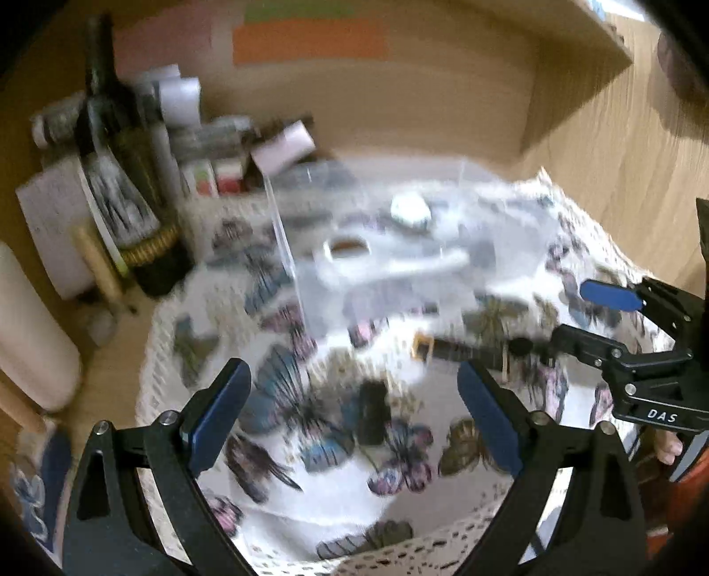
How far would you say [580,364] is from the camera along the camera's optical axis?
0.175 meters

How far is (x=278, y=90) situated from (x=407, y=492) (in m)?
0.427

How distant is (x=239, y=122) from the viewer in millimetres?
222

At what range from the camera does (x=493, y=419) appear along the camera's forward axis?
0.076 m

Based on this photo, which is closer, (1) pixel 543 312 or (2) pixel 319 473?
(2) pixel 319 473

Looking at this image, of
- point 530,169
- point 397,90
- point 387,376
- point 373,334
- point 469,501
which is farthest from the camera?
point 530,169

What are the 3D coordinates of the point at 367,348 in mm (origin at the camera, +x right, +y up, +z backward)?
(9, -44, -192)

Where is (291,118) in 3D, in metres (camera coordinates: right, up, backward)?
(-0.086, 0.229, -0.315)

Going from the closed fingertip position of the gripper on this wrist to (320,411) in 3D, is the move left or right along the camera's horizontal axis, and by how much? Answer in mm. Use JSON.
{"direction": "left", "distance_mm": 21}

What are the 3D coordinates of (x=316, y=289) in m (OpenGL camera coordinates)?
(-0.022, -0.001, -0.158)

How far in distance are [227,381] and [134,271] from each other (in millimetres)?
198

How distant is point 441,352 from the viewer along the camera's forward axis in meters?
0.180

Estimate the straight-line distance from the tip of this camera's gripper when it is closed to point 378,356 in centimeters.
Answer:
6.1

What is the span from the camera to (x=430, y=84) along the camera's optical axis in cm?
32.1

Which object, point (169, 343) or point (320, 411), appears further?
point (169, 343)

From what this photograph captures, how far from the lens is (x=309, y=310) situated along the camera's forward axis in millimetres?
171

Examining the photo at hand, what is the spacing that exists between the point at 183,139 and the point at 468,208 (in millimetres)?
349

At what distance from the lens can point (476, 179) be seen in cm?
30.0

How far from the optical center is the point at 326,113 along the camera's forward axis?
323 mm

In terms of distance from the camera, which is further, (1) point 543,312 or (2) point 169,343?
(1) point 543,312

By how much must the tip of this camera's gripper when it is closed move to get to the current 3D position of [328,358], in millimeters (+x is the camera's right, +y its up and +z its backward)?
(-18, -15, -54)

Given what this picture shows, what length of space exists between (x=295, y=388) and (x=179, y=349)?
0.100 m

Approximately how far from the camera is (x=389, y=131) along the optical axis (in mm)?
365

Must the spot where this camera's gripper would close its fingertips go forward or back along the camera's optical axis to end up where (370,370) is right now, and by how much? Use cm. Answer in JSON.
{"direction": "forward", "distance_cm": 4.9}

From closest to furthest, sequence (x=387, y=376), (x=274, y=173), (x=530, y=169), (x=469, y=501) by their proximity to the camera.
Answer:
(x=469, y=501) < (x=387, y=376) < (x=274, y=173) < (x=530, y=169)

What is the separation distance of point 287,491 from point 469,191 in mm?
368

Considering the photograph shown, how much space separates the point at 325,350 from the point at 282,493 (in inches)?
4.07
